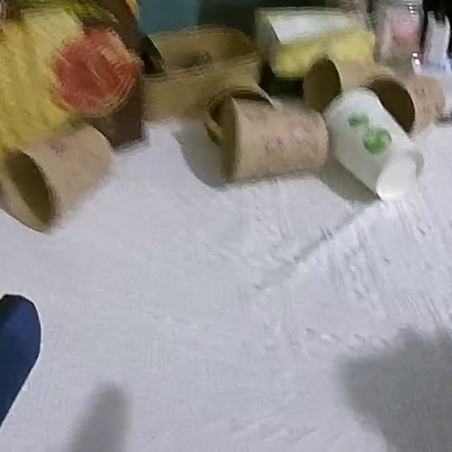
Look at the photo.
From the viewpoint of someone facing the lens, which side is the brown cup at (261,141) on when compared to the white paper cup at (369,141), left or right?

right

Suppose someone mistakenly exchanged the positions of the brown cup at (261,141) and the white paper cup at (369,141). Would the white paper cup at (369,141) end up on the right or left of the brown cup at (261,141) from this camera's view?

left

